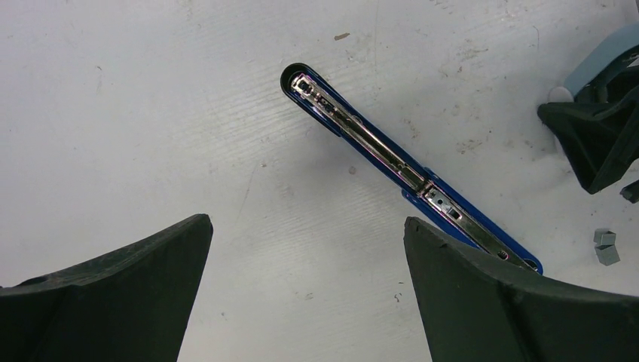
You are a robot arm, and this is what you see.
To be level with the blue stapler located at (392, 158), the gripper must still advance 3.9 inches.
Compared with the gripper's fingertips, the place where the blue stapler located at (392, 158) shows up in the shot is higher.
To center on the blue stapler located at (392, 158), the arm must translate right.
